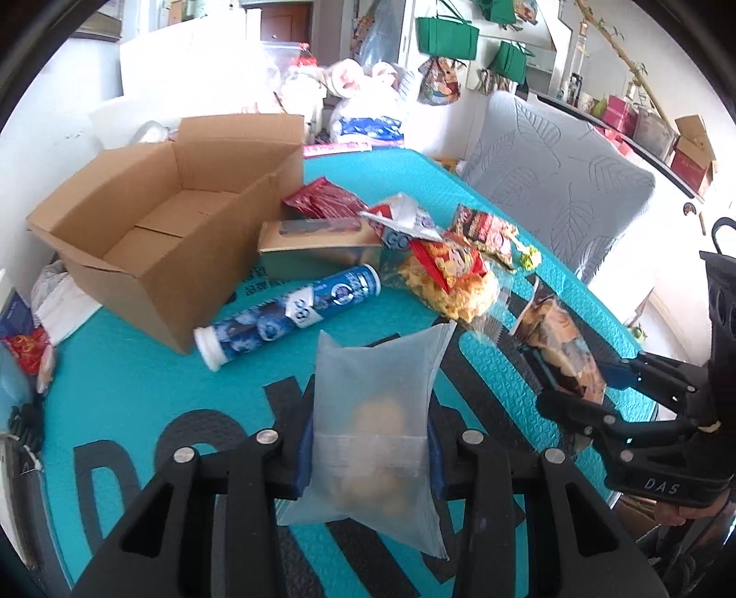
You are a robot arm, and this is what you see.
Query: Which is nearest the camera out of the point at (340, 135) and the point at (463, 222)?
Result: The point at (463, 222) is closer.
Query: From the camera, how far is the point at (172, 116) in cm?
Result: Roughly 37.6 centimeters from the viewpoint.
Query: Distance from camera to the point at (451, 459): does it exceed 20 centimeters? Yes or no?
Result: No.
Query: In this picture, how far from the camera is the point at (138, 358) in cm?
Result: The depth is 18.0 centimeters.
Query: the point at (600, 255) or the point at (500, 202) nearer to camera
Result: Should be the point at (600, 255).
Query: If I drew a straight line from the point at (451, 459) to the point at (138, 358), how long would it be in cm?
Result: roughly 24.4 centimeters
